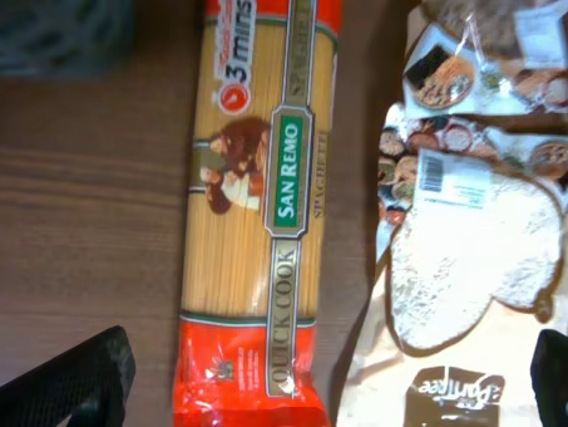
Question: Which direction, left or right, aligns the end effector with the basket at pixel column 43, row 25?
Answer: Pretty sure it's left.

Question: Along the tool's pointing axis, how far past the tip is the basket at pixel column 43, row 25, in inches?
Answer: Estimated 4.7 in.

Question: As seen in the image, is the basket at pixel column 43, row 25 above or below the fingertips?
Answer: In the image, the basket at pixel column 43, row 25 is above the fingertips.

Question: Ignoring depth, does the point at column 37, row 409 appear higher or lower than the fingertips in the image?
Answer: The point at column 37, row 409 is lower in the image.

